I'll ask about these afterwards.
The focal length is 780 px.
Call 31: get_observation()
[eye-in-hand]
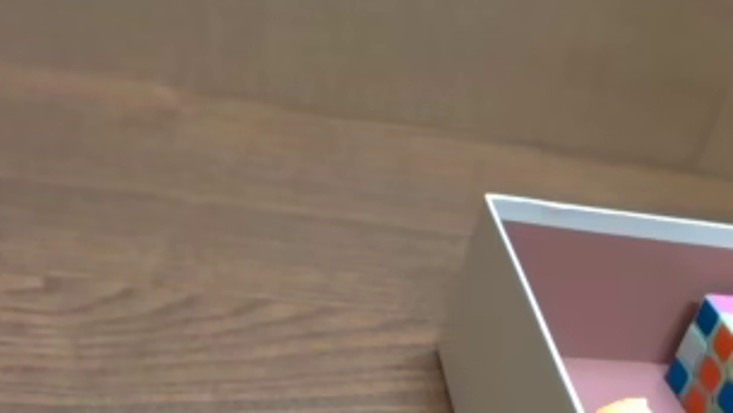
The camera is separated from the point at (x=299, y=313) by 39.7 cm.
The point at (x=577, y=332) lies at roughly 39.3 cm from the camera.
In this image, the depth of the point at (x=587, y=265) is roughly 37.1 cm.
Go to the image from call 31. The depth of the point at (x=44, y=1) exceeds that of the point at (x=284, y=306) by 16.3 cm.
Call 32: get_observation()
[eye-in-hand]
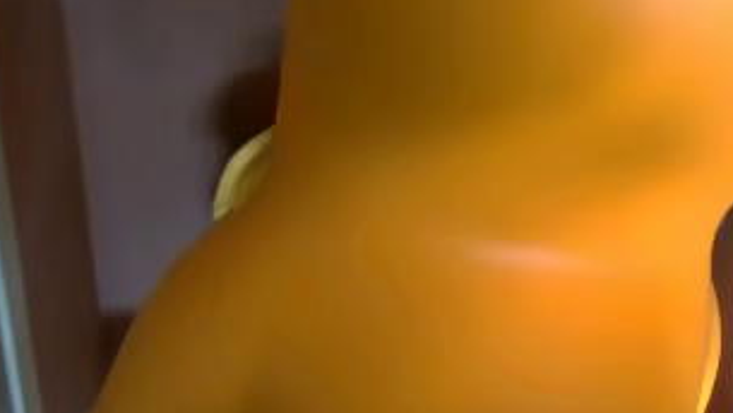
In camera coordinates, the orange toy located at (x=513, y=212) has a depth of 6.6 cm.
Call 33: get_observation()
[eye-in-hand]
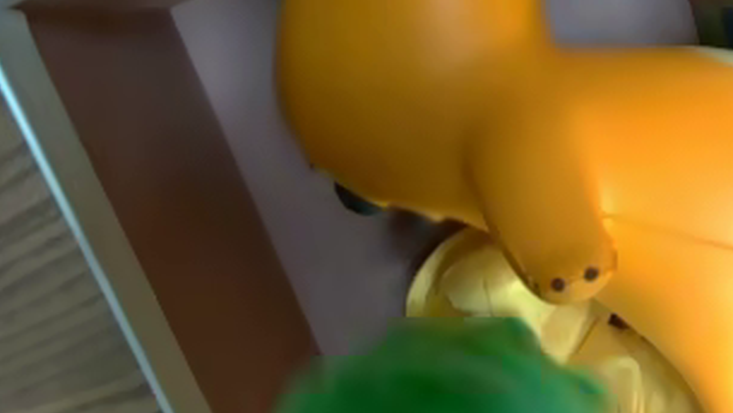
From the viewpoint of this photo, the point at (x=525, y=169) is 13.2 cm away.
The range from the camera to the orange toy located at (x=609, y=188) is 12.9 cm.
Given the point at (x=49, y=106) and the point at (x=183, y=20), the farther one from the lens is the point at (x=183, y=20).
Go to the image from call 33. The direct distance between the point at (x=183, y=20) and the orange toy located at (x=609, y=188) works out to 12.8 cm.
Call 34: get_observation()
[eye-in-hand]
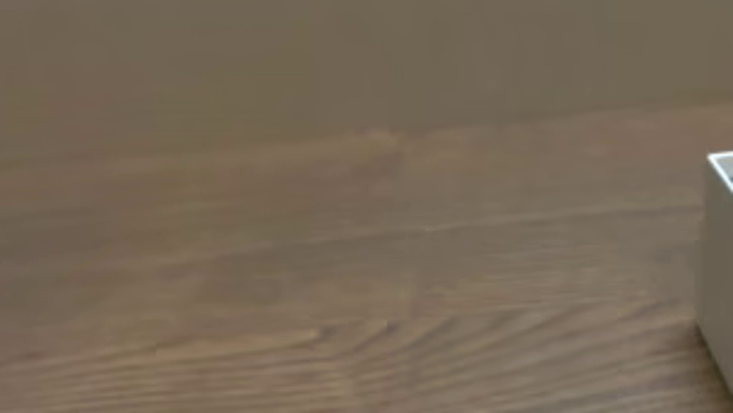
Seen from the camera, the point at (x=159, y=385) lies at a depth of 39.1 cm.
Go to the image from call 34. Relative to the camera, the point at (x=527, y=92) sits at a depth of 58.7 cm.
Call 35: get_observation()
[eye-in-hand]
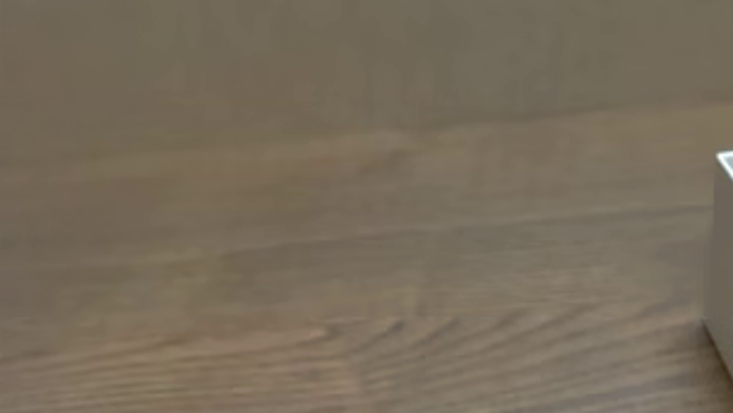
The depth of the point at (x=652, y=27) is 55.2 cm.
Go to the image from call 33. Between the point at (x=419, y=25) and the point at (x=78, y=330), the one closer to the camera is the point at (x=419, y=25).
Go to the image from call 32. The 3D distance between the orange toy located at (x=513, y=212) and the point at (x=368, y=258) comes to 1.3 cm.
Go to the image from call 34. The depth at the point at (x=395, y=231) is 48.1 cm.
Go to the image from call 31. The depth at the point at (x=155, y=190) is 47.0 cm.
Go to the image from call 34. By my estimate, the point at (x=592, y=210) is 46.6 cm from the camera.
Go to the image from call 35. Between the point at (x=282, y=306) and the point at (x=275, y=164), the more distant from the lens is the point at (x=275, y=164).
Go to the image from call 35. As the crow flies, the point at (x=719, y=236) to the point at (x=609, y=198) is 15.6 cm.
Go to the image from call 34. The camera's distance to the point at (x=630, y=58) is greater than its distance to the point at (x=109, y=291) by 9.3 cm.
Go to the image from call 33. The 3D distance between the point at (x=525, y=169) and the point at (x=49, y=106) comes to 7.8 cm.
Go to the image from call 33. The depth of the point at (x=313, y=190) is 21.7 cm.
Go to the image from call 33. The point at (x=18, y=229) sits 22.8 cm from the camera.
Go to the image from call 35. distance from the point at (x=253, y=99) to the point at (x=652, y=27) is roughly 30.5 cm
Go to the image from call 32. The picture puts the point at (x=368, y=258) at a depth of 6.7 cm.
